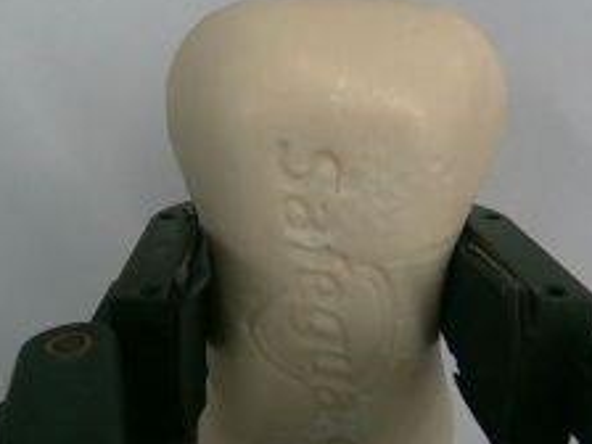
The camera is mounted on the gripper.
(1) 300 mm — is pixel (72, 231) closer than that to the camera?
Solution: yes
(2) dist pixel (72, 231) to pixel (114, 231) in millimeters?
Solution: about 12 mm
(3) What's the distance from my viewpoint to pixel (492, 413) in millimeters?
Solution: about 78 mm
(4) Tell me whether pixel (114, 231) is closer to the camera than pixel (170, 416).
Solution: no
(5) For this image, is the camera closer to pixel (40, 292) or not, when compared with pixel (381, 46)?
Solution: no
